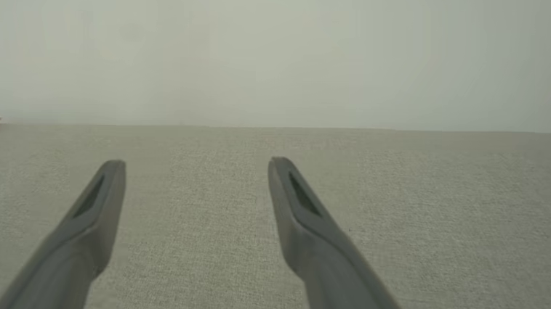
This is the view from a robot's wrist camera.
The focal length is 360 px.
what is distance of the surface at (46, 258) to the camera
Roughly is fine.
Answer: 7 centimetres
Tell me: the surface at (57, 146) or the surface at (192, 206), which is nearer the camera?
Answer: The surface at (192, 206)
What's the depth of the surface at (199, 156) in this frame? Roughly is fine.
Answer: 39 centimetres
